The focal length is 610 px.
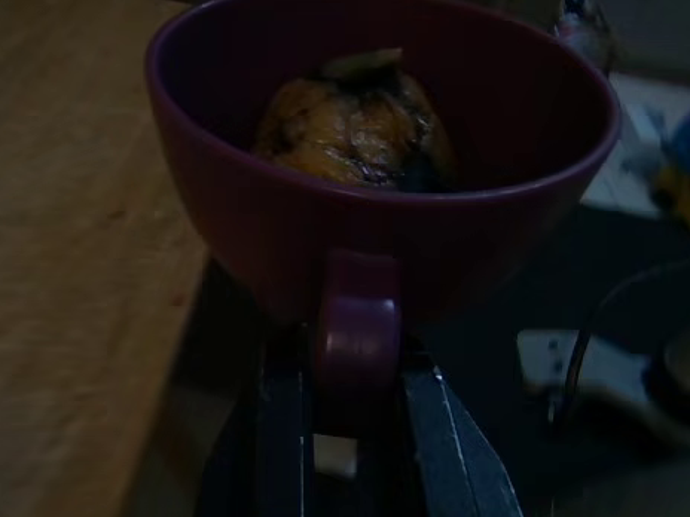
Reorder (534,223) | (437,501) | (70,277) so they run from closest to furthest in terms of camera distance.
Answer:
(437,501)
(534,223)
(70,277)

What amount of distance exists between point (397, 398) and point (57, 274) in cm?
19.5

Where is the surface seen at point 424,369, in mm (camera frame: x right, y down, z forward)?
(11, 16, 86)

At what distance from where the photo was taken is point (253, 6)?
0.15 m

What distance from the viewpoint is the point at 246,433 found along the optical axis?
78mm

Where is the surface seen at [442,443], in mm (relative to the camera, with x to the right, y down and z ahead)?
(12, 23, 75)

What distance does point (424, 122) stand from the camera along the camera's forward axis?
0.15 m

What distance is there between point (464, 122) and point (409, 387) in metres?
0.10

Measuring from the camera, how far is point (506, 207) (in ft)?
0.30

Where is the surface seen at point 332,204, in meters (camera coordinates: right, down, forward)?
(-0.002, -0.008, 0.089)

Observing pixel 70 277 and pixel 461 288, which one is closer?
pixel 461 288

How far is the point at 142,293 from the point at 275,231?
0.16 meters

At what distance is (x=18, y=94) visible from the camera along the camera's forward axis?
33.8cm

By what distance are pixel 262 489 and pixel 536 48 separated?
12.1 centimetres

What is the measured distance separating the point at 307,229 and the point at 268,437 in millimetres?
33

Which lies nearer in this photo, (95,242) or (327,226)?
(327,226)

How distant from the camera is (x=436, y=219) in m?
0.09

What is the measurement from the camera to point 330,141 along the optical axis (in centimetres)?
13.6

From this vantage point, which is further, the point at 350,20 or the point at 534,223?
the point at 350,20

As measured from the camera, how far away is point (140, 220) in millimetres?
271

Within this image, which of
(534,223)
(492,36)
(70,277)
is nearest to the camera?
(534,223)

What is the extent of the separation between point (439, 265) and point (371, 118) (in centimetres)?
5.6

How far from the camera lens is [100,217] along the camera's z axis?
10.53 inches
